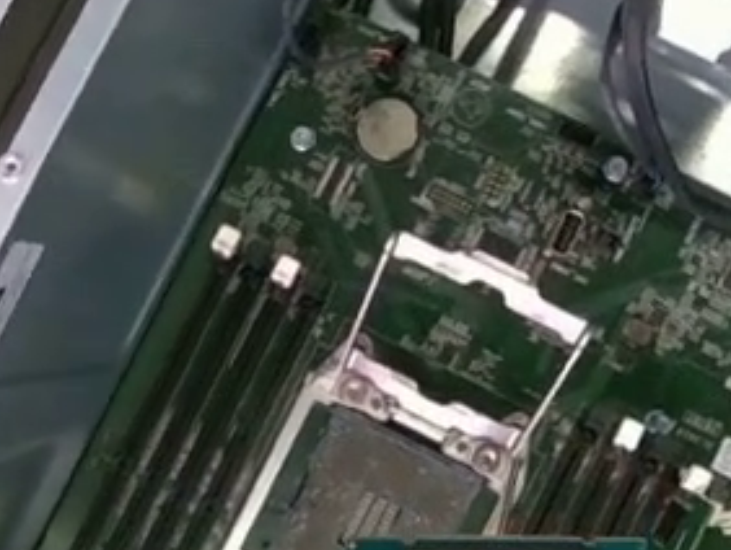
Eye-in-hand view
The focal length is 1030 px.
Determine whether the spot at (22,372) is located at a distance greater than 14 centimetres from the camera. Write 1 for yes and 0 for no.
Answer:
1
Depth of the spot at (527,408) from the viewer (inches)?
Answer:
That's 12.7 inches.
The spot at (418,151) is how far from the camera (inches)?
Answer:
Somewhere near 13.0 inches.
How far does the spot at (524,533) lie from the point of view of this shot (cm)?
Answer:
Roughly 31.7 centimetres.
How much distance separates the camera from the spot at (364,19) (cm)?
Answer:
33.4 centimetres from the camera.
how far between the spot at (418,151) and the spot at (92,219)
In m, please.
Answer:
Just about 0.117 metres.
